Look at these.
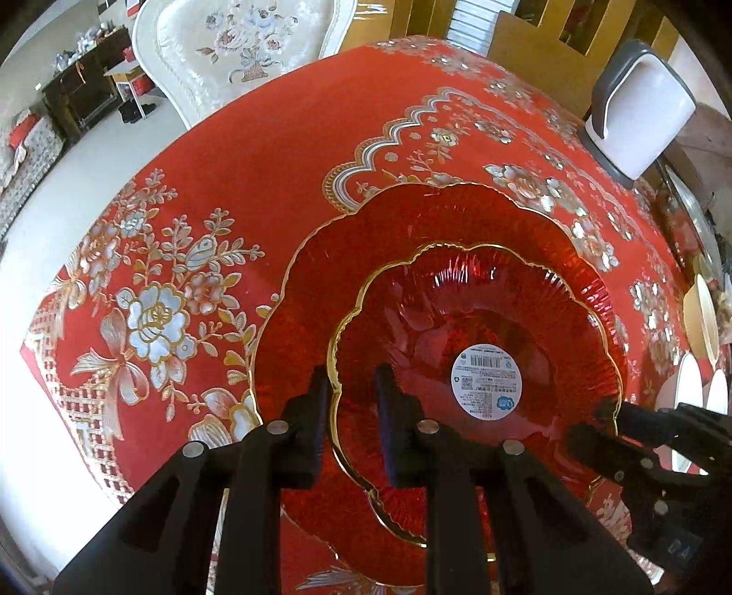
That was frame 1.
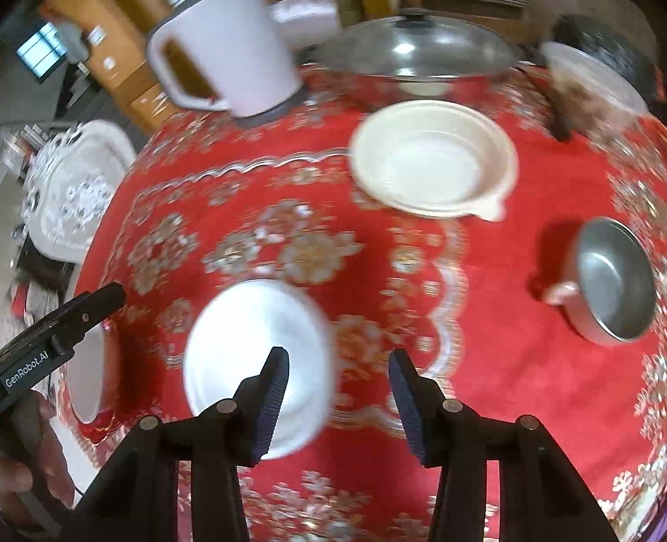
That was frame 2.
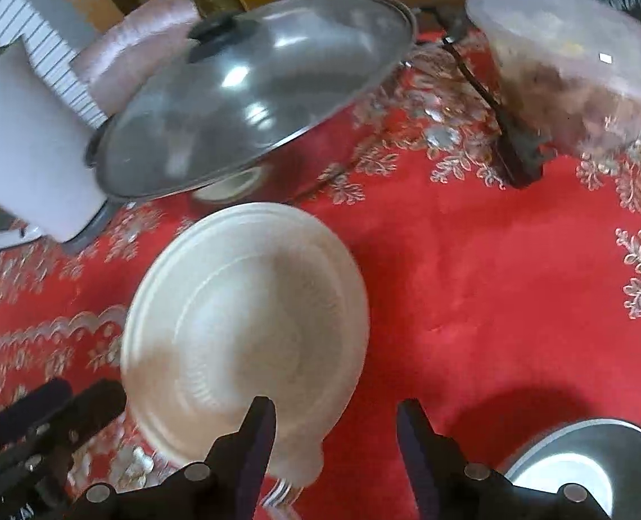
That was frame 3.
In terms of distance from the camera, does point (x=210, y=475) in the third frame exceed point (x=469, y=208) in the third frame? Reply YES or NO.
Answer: NO
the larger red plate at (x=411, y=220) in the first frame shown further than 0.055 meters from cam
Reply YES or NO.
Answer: YES
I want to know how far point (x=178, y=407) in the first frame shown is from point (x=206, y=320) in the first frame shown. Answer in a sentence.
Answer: Between point (x=178, y=407) in the first frame shown and point (x=206, y=320) in the first frame shown, the distance is 0.055 meters.
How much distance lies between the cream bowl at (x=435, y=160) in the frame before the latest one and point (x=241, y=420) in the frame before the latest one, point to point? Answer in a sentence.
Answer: From the cream bowl at (x=435, y=160) in the frame before the latest one to point (x=241, y=420) in the frame before the latest one it is 0.279 meters.
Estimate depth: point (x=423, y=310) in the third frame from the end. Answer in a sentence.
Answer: The camera sees point (x=423, y=310) in the third frame from the end at a depth of 0.144 meters.
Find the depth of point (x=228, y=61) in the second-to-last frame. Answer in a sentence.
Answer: The z-distance from the camera to point (x=228, y=61) in the second-to-last frame is 0.274 meters.
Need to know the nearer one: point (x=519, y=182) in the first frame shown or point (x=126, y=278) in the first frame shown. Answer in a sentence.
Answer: Out of point (x=519, y=182) in the first frame shown and point (x=126, y=278) in the first frame shown, closest to the camera is point (x=126, y=278) in the first frame shown.
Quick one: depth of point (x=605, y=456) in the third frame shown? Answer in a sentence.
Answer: The range from the camera to point (x=605, y=456) in the third frame shown is 0.101 meters.
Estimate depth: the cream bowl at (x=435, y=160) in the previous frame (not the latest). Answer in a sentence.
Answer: The range from the camera to the cream bowl at (x=435, y=160) in the previous frame (not the latest) is 0.256 meters.
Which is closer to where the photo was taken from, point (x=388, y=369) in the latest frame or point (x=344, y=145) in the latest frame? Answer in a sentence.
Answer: Of the two, point (x=388, y=369) in the latest frame and point (x=344, y=145) in the latest frame, the one nearest the camera is point (x=388, y=369) in the latest frame.
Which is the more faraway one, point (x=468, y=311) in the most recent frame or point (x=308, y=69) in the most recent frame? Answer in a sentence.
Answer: Looking at point (x=468, y=311) in the most recent frame and point (x=308, y=69) in the most recent frame, the one further back is point (x=308, y=69) in the most recent frame.
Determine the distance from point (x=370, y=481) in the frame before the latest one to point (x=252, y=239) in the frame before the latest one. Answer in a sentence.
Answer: Measured point to point, point (x=370, y=481) in the frame before the latest one and point (x=252, y=239) in the frame before the latest one are 0.258 meters apart.
